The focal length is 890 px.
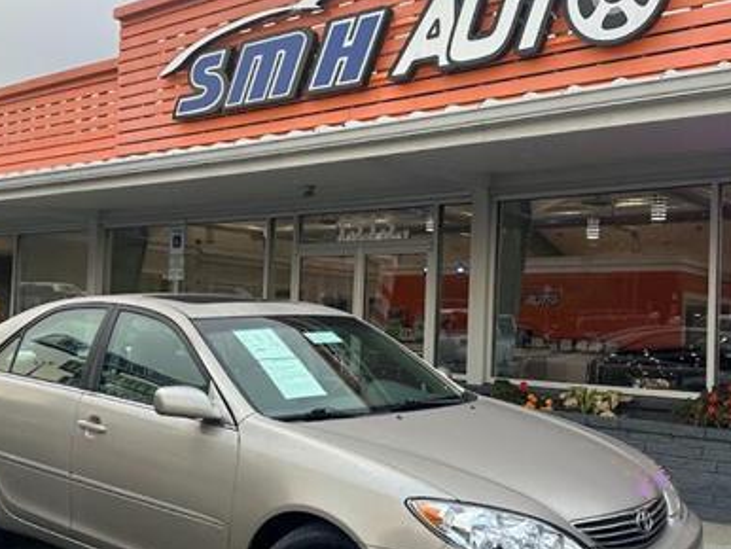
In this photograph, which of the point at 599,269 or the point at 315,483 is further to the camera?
the point at 599,269

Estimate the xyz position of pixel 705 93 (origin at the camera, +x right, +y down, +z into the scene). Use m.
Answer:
(2.15, -1.14, 5.71)

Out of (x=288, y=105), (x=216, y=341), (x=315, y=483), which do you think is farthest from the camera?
(x=288, y=105)

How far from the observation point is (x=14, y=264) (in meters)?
13.9

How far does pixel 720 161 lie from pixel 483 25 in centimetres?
287

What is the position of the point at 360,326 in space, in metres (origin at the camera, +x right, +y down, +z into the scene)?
(-0.03, 0.28, 4.87)

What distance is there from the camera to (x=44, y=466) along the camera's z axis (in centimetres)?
441

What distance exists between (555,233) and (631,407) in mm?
1818

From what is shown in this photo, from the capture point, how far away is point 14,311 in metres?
14.0

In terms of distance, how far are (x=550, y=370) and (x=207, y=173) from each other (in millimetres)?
3802

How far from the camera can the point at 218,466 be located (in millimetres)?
3624

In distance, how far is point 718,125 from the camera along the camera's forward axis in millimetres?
6196

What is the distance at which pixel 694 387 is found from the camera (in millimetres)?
7569

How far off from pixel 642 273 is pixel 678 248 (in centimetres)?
40

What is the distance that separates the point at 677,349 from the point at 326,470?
5251 millimetres

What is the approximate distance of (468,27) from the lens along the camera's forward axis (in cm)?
908

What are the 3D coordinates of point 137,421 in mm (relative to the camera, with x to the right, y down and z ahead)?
(-1041, 669, 4026)

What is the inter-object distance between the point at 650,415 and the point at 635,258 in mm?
1501

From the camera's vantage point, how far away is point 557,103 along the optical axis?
6.27 m

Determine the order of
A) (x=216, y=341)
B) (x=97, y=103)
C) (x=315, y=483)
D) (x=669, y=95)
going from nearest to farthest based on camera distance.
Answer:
(x=315, y=483) → (x=216, y=341) → (x=669, y=95) → (x=97, y=103)

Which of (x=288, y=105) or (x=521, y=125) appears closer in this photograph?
(x=521, y=125)

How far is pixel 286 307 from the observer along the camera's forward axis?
15.6 ft

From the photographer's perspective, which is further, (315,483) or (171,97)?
(171,97)
